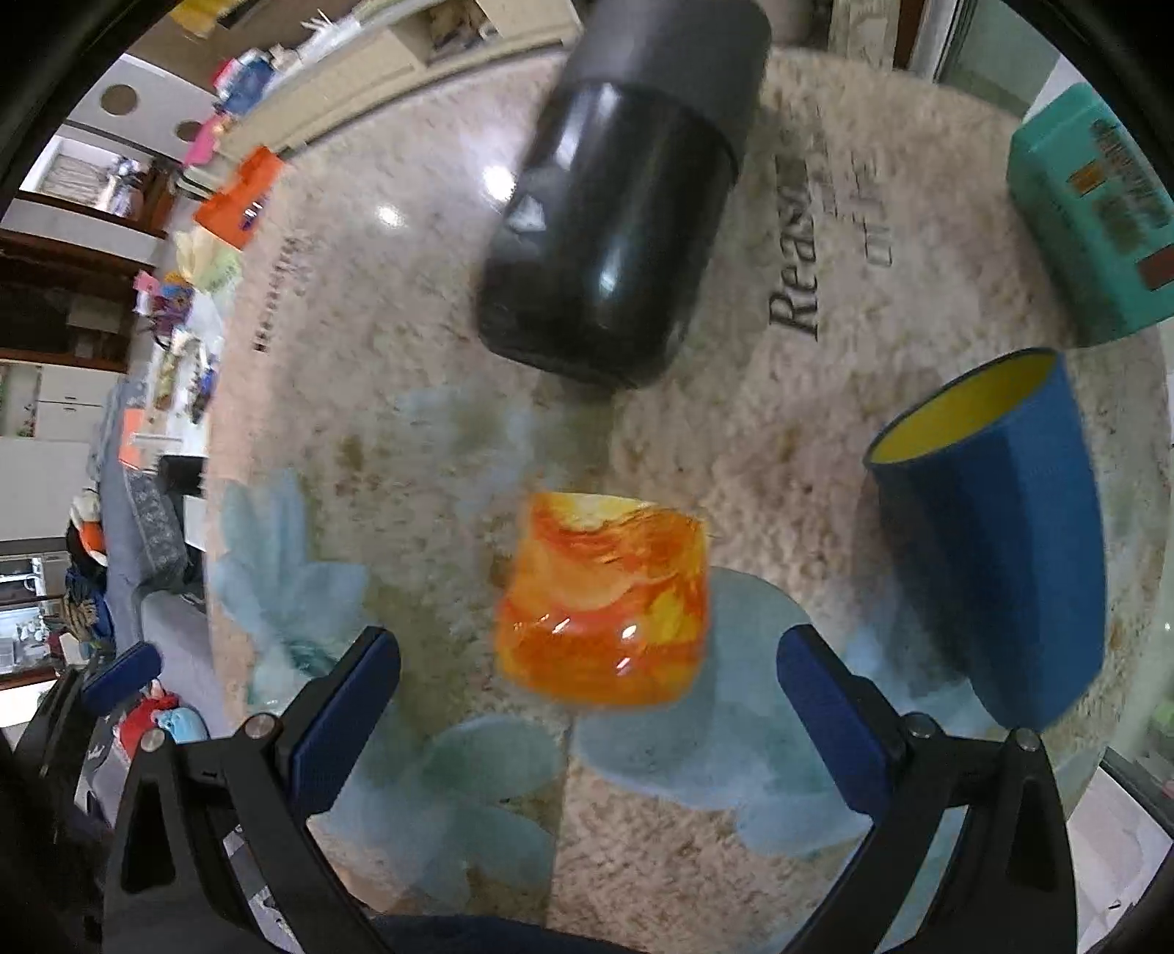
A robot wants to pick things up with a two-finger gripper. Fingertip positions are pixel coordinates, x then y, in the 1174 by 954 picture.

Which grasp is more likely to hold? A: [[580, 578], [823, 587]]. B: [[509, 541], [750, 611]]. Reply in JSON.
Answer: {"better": "B", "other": "finger_hits_object"}

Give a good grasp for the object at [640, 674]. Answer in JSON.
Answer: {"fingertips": [[508, 558], [744, 617]]}

